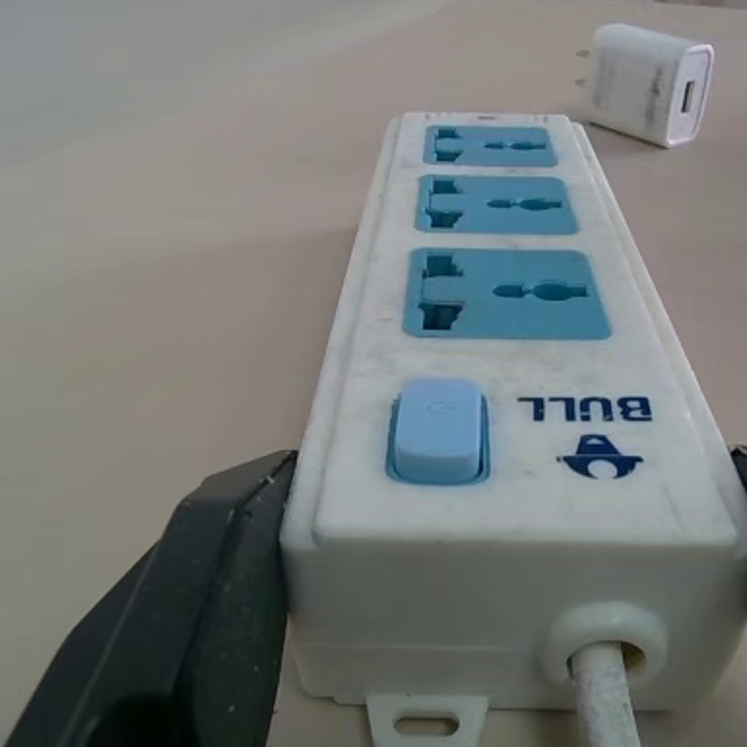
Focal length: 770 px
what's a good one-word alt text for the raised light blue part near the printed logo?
switch
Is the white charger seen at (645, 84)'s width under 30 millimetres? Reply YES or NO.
NO
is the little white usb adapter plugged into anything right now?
no, it's unplugged
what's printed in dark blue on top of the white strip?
the word bull and a hat-wearing figure logo
